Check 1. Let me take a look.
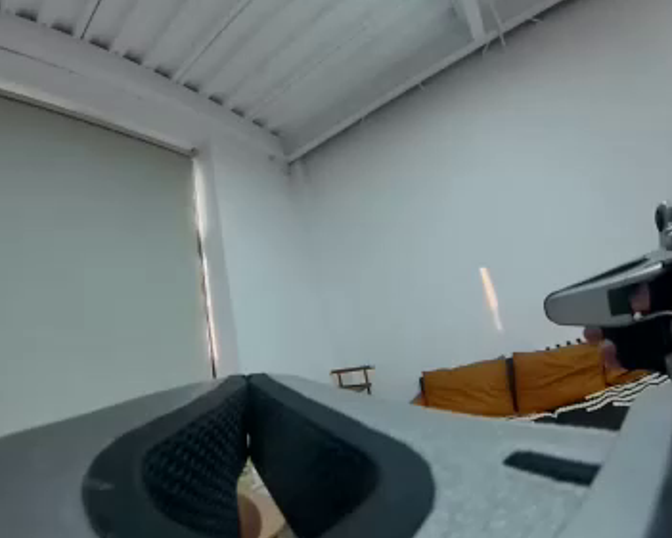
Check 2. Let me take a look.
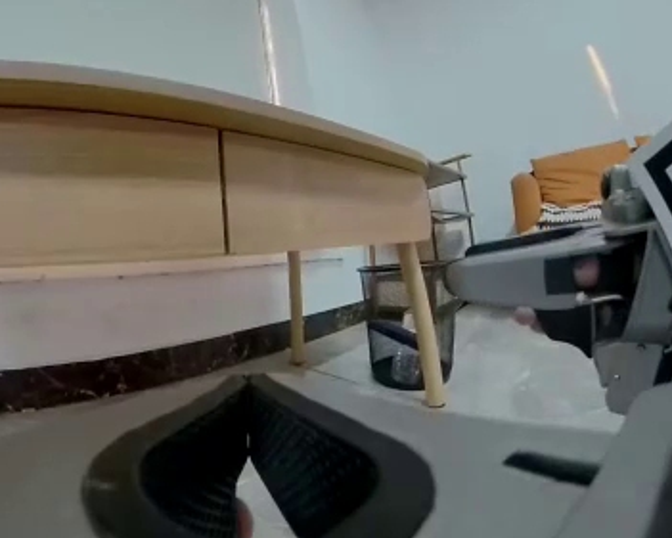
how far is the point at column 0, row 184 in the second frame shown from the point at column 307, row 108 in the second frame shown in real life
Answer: 1.24 m
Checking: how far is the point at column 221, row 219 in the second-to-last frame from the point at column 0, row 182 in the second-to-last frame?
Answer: The distance is about 1.30 m.
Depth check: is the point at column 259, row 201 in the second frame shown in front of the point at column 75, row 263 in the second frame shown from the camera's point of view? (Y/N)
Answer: N
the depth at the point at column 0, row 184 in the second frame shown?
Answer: Close to 0.10 m.
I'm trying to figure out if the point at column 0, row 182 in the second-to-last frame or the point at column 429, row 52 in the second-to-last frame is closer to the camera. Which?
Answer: The point at column 0, row 182 in the second-to-last frame sits closer.
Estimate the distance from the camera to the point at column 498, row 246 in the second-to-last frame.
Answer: Roughly 2.01 m from the viewpoint.
